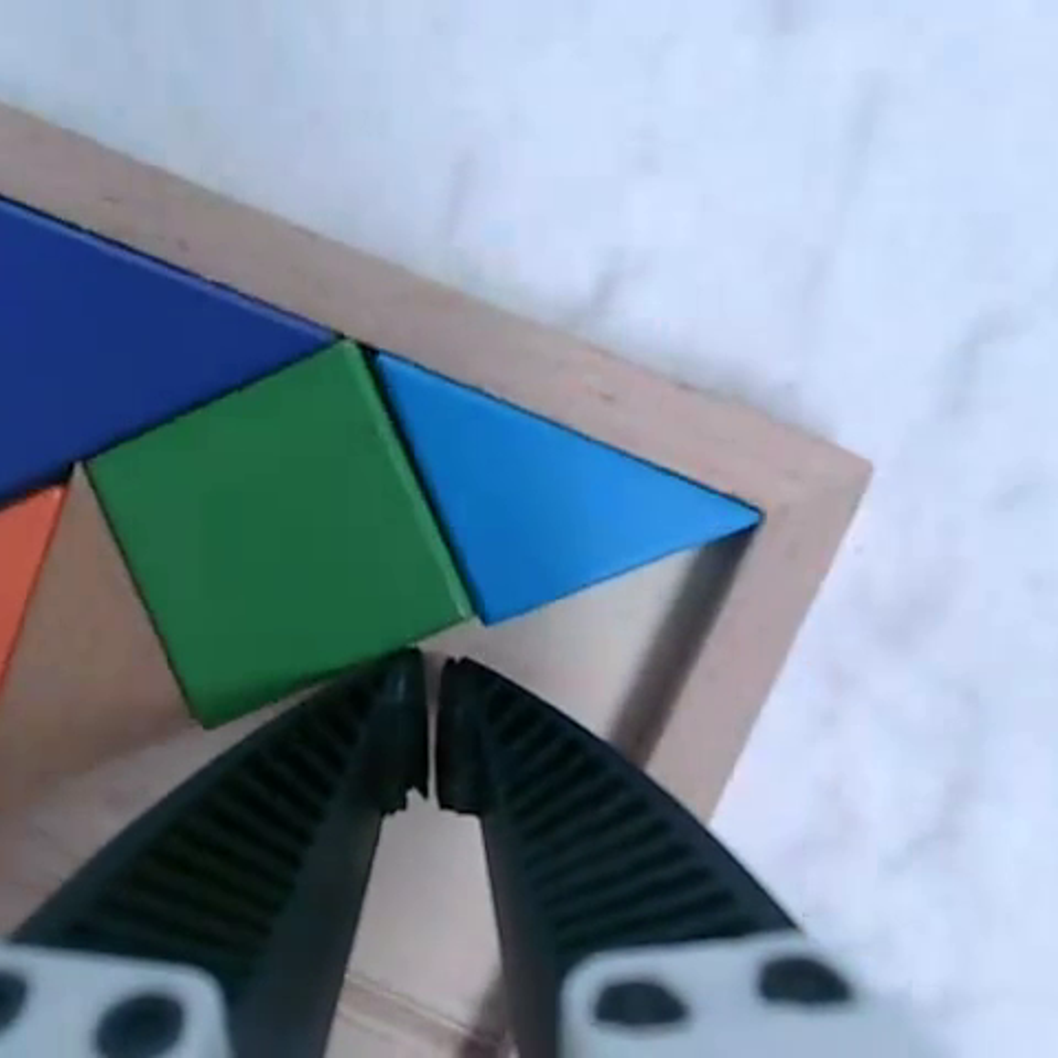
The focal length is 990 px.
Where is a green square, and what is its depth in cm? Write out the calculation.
Position in the image: (270, 519)
Opposite edges: (141, 594), (413, 476)
Span in pixels = √((413 - 141)² + (594 - 476)²) = 296 px
Actual span ≈ 3.6 cm
Depth = focal length · actual span / span in pixels = 990 · 3.6 / 296 = 12.0 cm
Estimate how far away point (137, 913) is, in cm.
8.4
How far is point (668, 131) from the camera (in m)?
0.12
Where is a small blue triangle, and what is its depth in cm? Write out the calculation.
Position in the image: (549, 512)
Opposite edges: (491, 622), (570, 431)
Span in pixels = √((570 - 491)² + (622 - 431)²) = 207 px
Actual span ≈ 2.5 cm
Depth = focal length · actual span / span in pixels = 990 · 2.5 / 207 = 12.0 cm
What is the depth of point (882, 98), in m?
0.12
